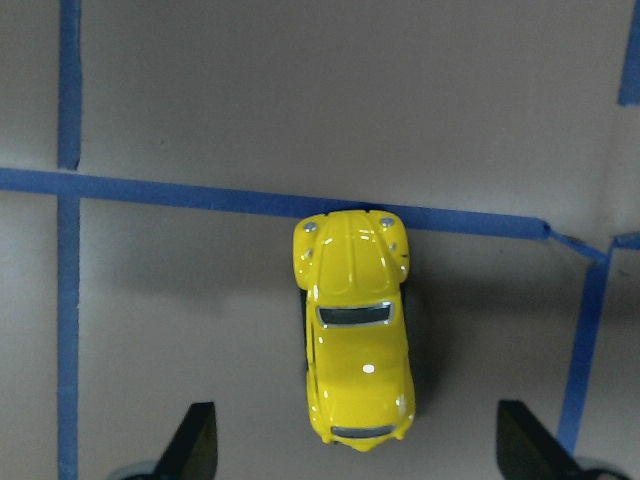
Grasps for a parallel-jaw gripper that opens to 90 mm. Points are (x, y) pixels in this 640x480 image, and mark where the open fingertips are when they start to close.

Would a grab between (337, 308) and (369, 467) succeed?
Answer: No

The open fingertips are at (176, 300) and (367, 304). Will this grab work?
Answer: No

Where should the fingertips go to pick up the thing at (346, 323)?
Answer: [[283, 326], [426, 320]]

